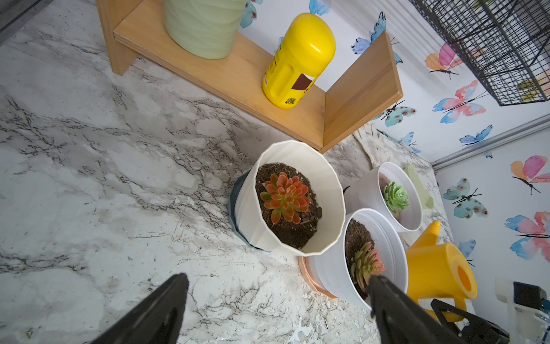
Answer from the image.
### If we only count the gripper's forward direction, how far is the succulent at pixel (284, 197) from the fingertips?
Approx. 144 mm

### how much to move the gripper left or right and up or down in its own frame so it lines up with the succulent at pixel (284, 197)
Right 9 mm, down 46 mm

